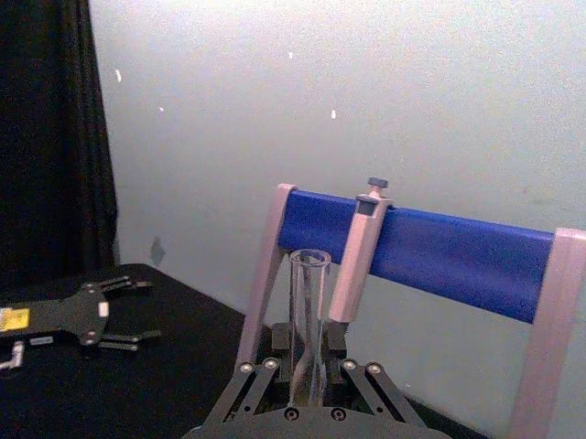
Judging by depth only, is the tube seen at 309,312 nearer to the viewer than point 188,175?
Yes.
